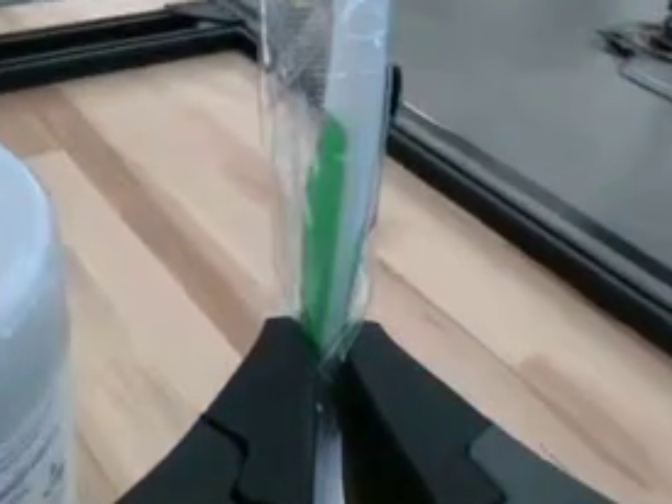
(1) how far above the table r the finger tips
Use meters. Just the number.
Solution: 0.240
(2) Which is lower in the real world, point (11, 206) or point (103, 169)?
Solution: point (103, 169)
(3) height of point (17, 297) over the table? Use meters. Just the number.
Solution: 0.215
